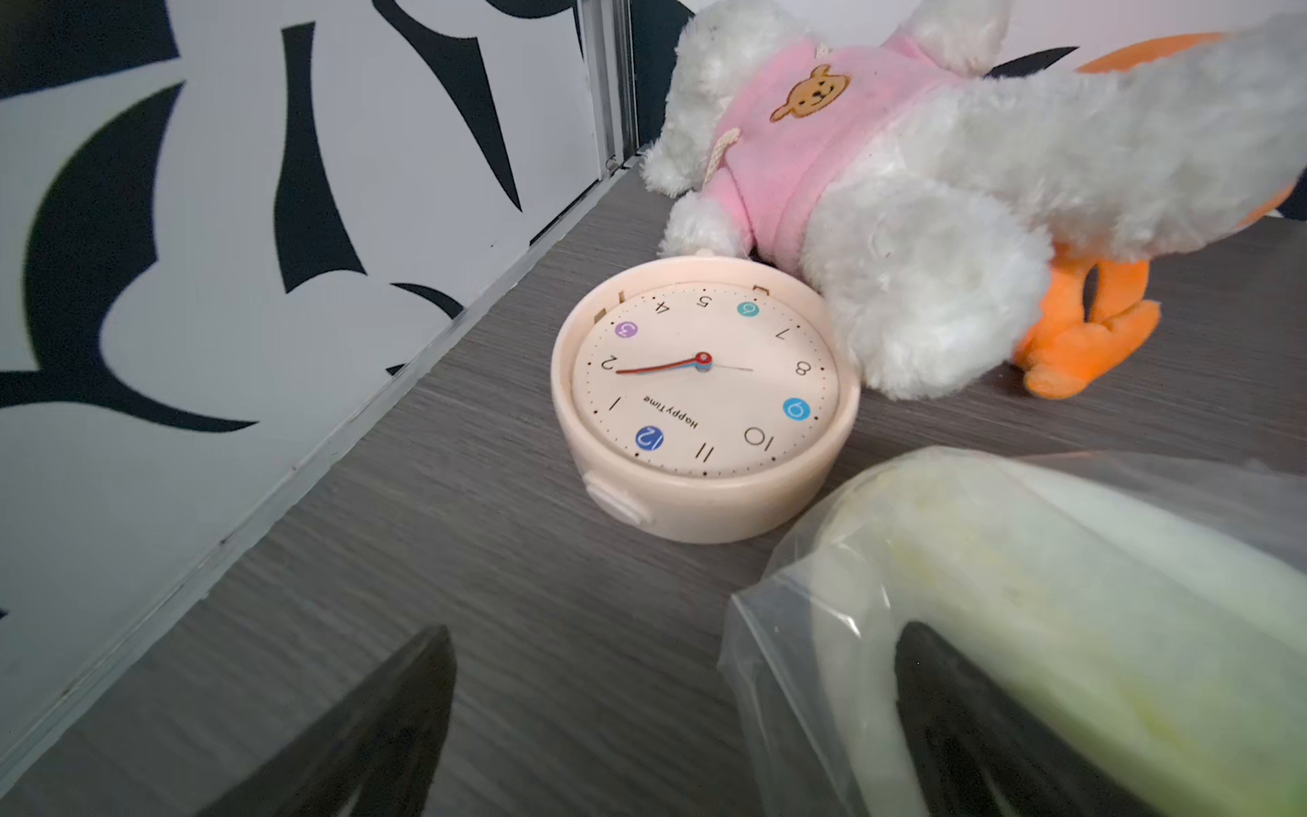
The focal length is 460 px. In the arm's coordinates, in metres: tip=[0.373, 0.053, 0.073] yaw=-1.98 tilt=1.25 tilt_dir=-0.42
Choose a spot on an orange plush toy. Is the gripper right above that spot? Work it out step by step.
Orange plush toy: at (1069, 350)
Spot straight below the gripper: (666, 716)
Gap right in the picture ≈ 0.171 m
Gap up in the picture ≈ 0.114 m
Picture right, in the arm's axes = (cos(yaw), sin(yaw)) = (cos(-1.98), sin(-1.98)) = (-0.398, -0.917)
Picture up, in the arm's axes = (-sin(yaw), cos(yaw)) = (0.917, -0.398)
Move = gap right × picture right + gap up × picture up = 0.171 × (-0.398, -0.917) + 0.114 × (0.917, -0.398) = (0.036, -0.202) m
Goal = tip + move = (0.373, 0.053) + (0.036, -0.202) = (0.409, -0.149) m
Distance to move = √(0.036² + (-0.202)²) = 0.205 m
Lined up (within 0.02 m)? 0.205 ≥ 0.02, so no
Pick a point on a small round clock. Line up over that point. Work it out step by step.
Small round clock: at (705, 381)
Spot straight below the gripper: (666, 716)
Gap right in the picture ≈ 0.016 m
Gap up in the picture ≈ 0.095 m
Picture right, in the arm's axes = (cos(yaw), sin(yaw)) = (cos(-1.98), sin(-1.98)) = (-0.398, -0.917)
Picture up, in the arm's axes = (-sin(yaw), cos(yaw)) = (0.917, -0.398)
Move = gap right × picture right + gap up × picture up = 0.016 × (-0.398, -0.917) + 0.095 × (0.917, -0.398) = (0.081, -0.052) m
Goal = tip + move = (0.373, 0.053) + (0.081, -0.052) = (0.454, 0.001) m
Distance to move = √(0.081² + (-0.052)²) = 0.096 m
Lined up before the move (within 0.02 m)? 0.096 ≥ 0.02, so no
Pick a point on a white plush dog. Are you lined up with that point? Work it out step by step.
White plush dog: at (1127, 165)
Spot straight below the gripper: (666, 716)
Gap right in the picture ≈ 0.157 m
Gap up in the picture ≈ 0.126 m
Picture right, in the arm's axes = (cos(yaw), sin(yaw)) = (cos(-1.98), sin(-1.98)) = (-0.398, -0.917)
Picture up, in the arm's axes = (-sin(yaw), cos(yaw)) = (0.917, -0.398)
Move = gap right × picture right + gap up × picture up = 0.157 × (-0.398, -0.917) + 0.126 × (0.917, -0.398) = (0.053, -0.194) m
Goal = tip + move = (0.373, 0.053) + (0.053, -0.194) = (0.426, -0.141) m
Distance to move = √(0.053² + (-0.194)²) = 0.201 m
Lined up (within 0.02 m)? 0.201 ≥ 0.02, so no
